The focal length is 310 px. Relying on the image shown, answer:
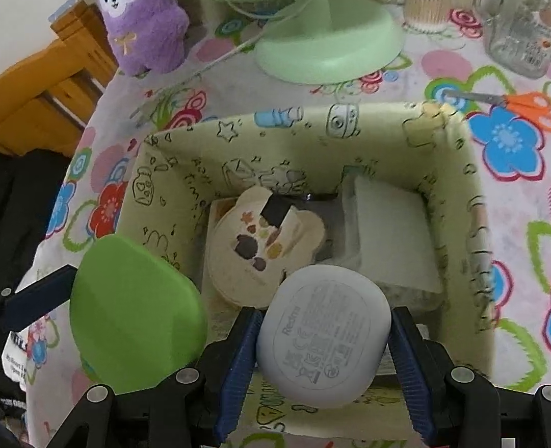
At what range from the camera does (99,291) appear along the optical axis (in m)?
0.141

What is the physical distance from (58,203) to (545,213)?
0.561m

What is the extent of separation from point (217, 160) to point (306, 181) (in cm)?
6.2

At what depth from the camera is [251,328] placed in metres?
0.103

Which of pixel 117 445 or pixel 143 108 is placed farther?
pixel 143 108

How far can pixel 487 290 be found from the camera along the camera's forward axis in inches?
4.11

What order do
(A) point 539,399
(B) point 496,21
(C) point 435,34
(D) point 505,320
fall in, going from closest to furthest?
(A) point 539,399
(D) point 505,320
(B) point 496,21
(C) point 435,34

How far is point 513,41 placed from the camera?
213 millimetres

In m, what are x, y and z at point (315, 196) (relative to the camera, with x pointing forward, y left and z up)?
(0.226, -0.029, 0.020)

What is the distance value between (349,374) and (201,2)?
0.507 m

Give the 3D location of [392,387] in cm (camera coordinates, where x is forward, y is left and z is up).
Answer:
(15.2, -6.4, -9.3)

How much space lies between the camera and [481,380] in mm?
60

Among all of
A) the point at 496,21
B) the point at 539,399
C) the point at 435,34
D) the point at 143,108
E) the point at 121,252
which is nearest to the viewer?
the point at 539,399

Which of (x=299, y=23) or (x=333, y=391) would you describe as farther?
(x=299, y=23)

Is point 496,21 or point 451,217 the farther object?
point 496,21

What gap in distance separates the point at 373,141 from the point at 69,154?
949mm

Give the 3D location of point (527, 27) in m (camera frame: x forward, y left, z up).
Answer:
(0.185, -0.233, 0.199)

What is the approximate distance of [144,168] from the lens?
191mm

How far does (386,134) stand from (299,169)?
6.2 centimetres

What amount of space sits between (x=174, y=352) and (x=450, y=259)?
14.1 cm

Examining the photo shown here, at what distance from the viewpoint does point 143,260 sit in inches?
5.36

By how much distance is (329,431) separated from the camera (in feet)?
0.339

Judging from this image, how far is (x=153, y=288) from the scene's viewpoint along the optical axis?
0.130 metres
